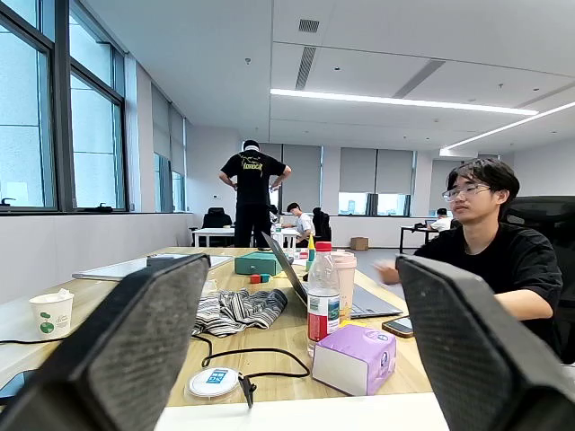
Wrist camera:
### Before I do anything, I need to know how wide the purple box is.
Around 130 millimeters across.

